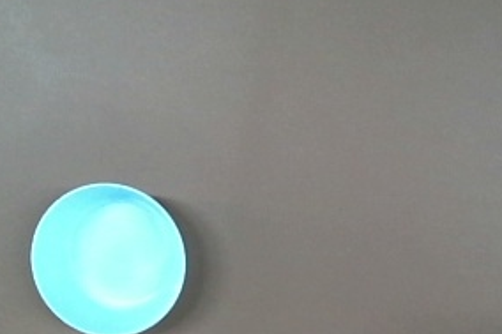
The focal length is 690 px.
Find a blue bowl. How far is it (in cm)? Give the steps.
Location: (108, 250)
Edge pixels: (32, 260), (184, 260)
Size in the image = 184 - 32 = 152 px
Physical size: about 12.0 cm
Depth = focal length * physical size / size in the image = 690 * 12.0 / 152 = 54.5 cm
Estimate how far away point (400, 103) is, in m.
0.54
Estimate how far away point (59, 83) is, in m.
0.55
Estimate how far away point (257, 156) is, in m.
0.55
